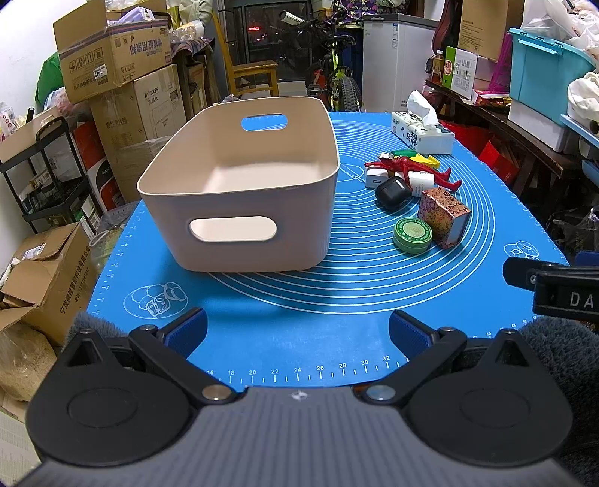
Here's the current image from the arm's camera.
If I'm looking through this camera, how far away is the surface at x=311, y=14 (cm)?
Approximately 232.6 cm
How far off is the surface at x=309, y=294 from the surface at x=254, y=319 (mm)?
Approximately 62 mm
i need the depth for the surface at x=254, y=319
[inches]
Approximately 10.5 in
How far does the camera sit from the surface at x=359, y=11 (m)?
Approximately 1.552 m
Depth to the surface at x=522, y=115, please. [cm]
Approximately 67.7 cm
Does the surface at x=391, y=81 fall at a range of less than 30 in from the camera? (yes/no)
No
